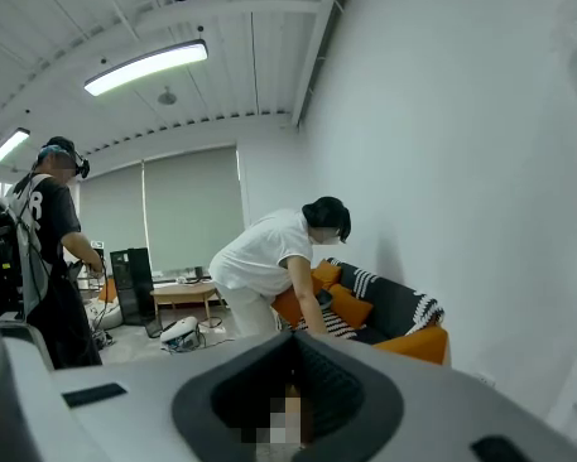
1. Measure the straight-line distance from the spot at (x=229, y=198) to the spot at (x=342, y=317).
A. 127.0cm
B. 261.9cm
B
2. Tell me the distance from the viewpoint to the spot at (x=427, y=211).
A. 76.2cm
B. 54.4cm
A
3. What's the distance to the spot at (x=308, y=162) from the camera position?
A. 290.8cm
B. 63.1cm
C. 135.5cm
A
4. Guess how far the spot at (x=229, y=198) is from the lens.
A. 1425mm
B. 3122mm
B
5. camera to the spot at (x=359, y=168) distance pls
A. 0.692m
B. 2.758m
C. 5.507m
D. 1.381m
D
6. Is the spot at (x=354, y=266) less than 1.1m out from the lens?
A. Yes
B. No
B
